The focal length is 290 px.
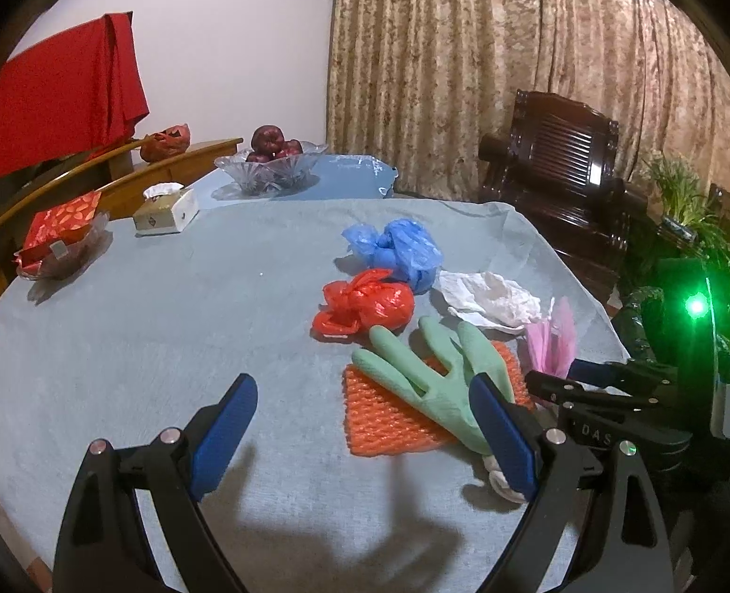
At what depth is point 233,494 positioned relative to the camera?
5.24 inches

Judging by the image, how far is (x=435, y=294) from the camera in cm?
29.6

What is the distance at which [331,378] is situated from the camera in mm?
211

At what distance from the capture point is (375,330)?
0.705 feet

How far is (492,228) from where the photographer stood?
422 mm

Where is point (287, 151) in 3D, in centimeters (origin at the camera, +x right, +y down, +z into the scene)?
(-17.3, -32.6, 57.5)

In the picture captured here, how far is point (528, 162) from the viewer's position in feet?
4.626

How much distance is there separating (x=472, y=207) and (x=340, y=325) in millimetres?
358

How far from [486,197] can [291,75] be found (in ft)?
5.673

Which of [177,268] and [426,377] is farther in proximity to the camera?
[177,268]

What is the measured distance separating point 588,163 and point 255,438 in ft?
6.464

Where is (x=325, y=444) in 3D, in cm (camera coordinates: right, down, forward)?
(-2.5, 9.5, 16.8)

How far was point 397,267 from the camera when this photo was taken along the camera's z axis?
0.927 ft

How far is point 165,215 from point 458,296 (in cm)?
48.7

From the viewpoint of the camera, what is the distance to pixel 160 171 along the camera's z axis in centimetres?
91.0

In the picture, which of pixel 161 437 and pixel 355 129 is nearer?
pixel 161 437

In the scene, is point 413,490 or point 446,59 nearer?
point 413,490

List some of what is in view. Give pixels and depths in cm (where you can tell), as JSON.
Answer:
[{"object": "dark wooden chair", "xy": [564, 181], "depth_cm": 132.8}, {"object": "green rubber glove", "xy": [423, 369], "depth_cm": 18.0}, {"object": "red packet", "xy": [65, 220]}, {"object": "knotted blue bag", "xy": [399, 252], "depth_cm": 28.3}, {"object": "knotted red bag", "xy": [366, 306], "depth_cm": 22.9}, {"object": "glass fruit bowl", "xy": [272, 169]}]
